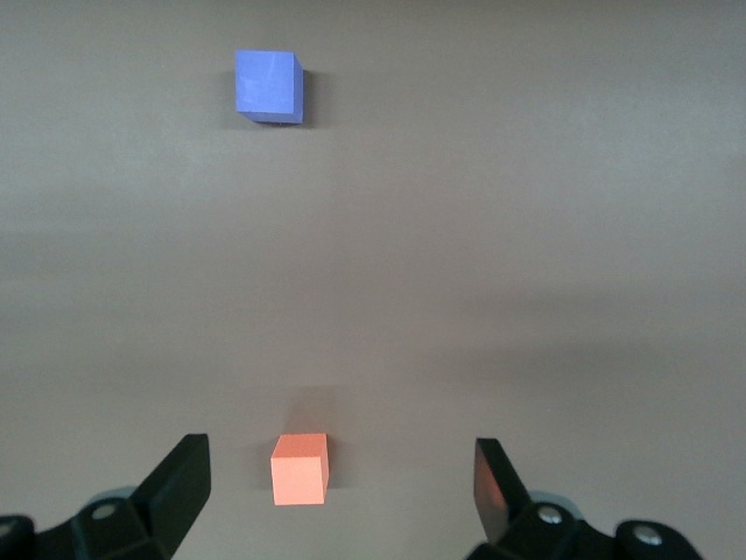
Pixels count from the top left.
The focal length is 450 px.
Vertical direction in the photo, the blue block located at column 268, row 75 to the orange block located at column 298, row 455: down.
Best lateral move for the gripper to clear the blue block located at column 268, row 75: right.
To line up with the gripper, the orange block located at column 298, row 455 must be moved to the right in this image.
